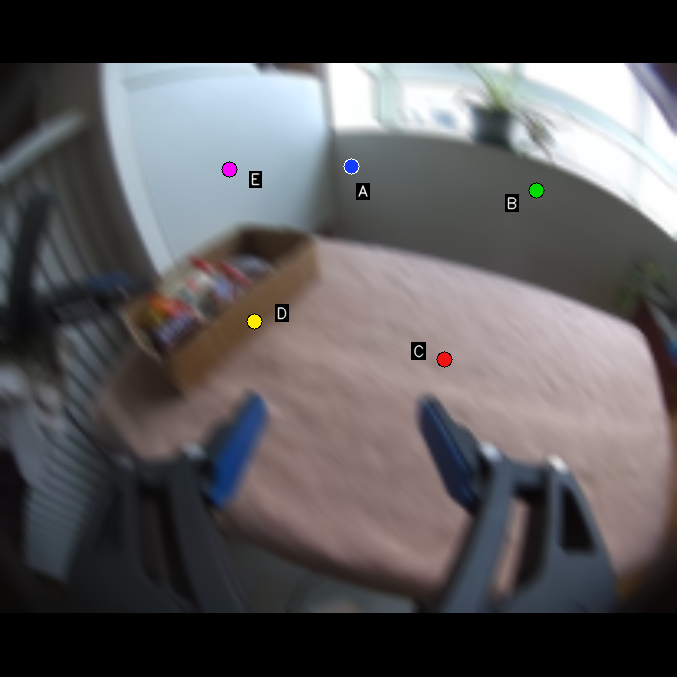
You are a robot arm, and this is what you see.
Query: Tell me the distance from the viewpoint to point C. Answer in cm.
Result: Approximately 25.5 cm
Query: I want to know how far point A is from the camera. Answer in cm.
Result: Approximately 71.1 cm
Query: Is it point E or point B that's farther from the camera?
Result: Point B
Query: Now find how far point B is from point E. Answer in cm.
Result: Approximately 78.4 cm
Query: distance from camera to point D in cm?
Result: Approximately 29.3 cm
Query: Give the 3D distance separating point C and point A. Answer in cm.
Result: Approximately 72.1 cm
